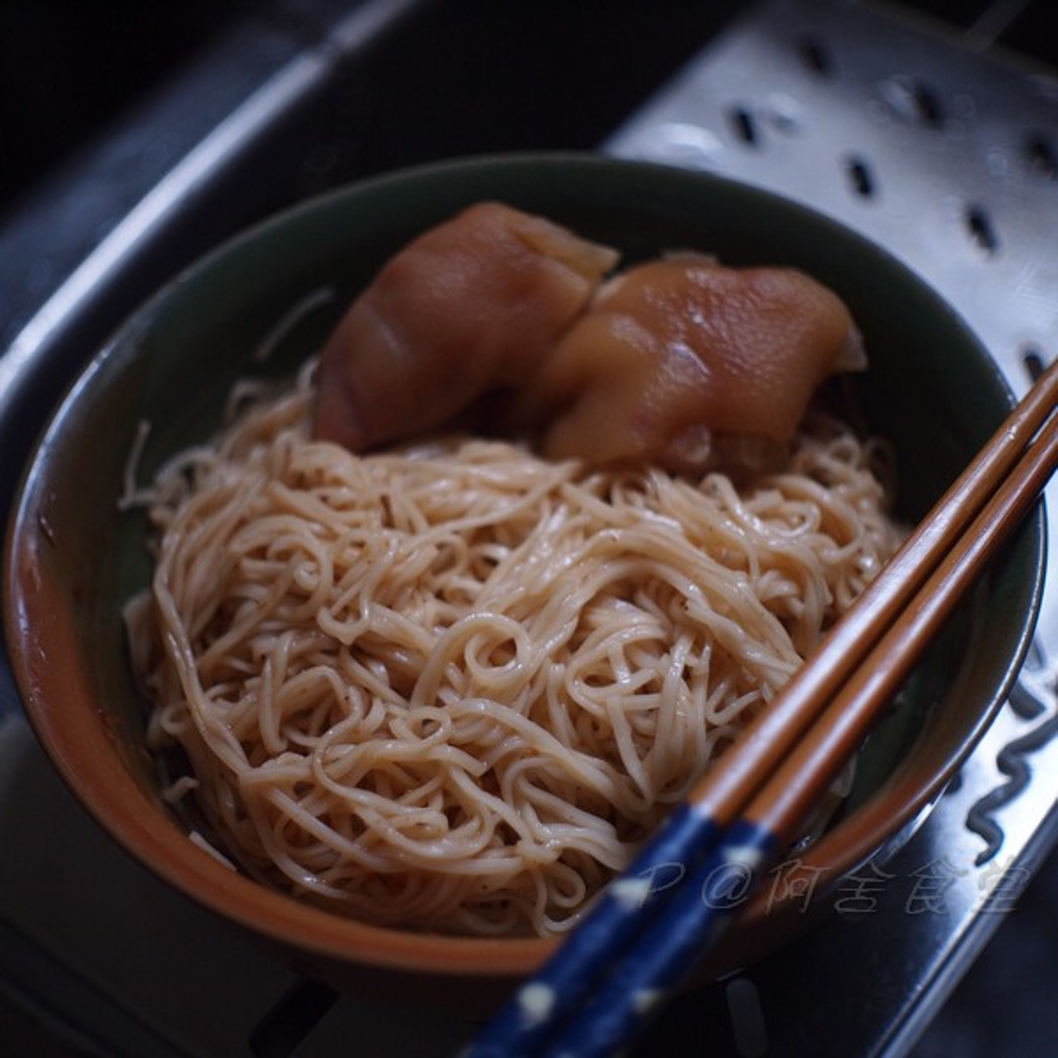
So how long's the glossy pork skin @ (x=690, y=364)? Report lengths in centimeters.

6 centimetres

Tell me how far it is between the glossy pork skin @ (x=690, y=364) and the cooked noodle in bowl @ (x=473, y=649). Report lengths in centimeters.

7 centimetres

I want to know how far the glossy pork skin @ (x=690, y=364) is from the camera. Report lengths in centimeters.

34 centimetres

